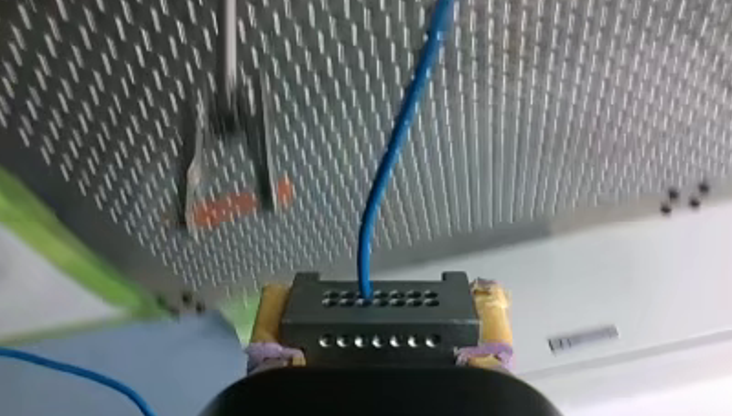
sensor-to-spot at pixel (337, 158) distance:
38.1 cm.
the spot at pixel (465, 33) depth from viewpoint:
30.9 cm.
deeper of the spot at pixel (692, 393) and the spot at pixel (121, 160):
The spot at pixel (692, 393).
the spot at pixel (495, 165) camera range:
41.2 cm.
